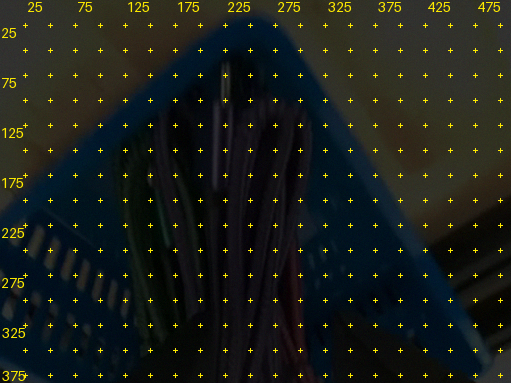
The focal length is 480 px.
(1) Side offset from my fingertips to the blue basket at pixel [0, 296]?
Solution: Left 0.081 meters.
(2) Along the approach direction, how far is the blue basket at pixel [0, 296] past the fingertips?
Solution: 0.036 meters.
